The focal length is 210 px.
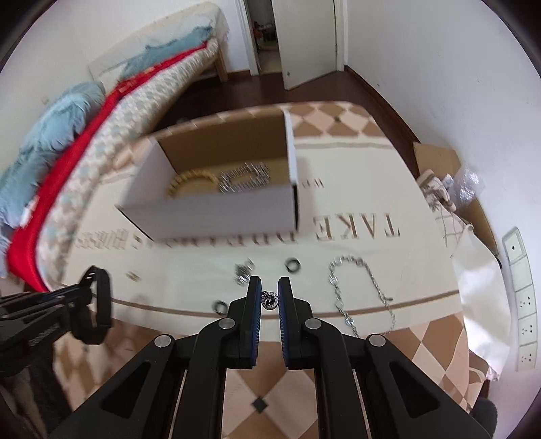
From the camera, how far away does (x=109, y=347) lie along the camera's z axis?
0.539 feet

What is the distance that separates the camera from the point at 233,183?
25.8 centimetres

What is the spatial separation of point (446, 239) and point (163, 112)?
1101 mm

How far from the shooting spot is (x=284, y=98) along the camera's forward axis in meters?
1.276

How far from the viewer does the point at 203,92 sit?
1.608m

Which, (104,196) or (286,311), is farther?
(104,196)

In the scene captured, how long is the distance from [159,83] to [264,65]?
1769mm

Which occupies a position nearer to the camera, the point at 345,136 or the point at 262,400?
the point at 262,400

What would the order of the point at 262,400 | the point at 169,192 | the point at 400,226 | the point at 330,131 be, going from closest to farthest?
the point at 262,400 → the point at 400,226 → the point at 169,192 → the point at 330,131

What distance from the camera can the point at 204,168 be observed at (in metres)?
0.285

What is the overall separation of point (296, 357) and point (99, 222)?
1.214ft

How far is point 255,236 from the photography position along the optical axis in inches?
8.56

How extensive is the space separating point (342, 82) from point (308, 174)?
1.748m

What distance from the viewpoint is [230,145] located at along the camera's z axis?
10.03 inches

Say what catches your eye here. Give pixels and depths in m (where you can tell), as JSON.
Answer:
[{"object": "brown carton", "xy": [440, 162], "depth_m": 0.519}, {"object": "table", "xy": [293, 396], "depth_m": 0.133}, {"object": "white cardboard box", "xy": [216, 216], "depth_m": 0.190}, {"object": "white socket strip", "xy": [521, 297]}, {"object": "small round silver charm", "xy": [270, 300]}, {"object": "silver chain", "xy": [333, 279]}]

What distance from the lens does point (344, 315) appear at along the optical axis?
0.164 m

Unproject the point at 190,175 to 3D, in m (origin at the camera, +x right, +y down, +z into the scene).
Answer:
(-0.110, -0.077, 0.274)

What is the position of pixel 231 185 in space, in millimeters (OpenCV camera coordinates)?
(-47, -56, 257)
